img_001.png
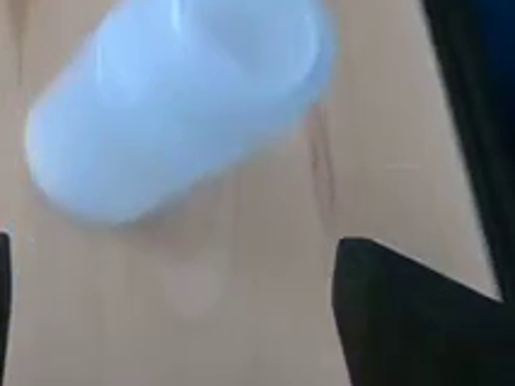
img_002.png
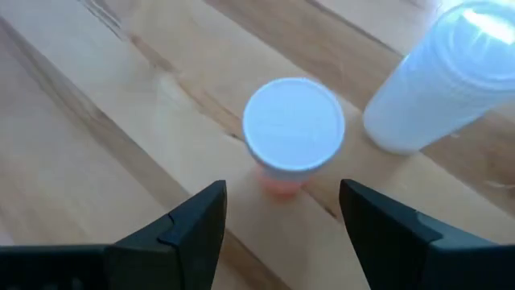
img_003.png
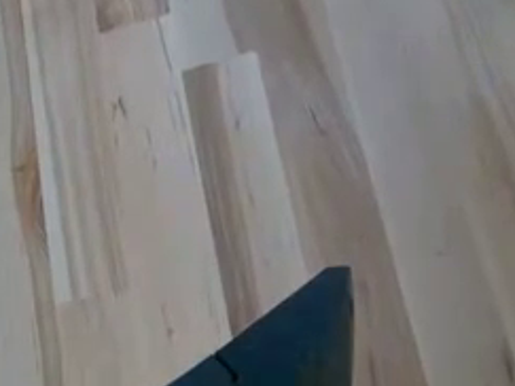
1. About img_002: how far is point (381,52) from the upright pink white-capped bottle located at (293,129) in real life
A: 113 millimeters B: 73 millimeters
A: 113 millimeters
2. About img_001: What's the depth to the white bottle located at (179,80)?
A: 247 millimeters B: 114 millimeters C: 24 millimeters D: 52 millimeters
B: 114 millimeters
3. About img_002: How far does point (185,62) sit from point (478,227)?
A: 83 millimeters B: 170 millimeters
B: 170 millimeters
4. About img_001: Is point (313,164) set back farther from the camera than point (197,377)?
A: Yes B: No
A: Yes
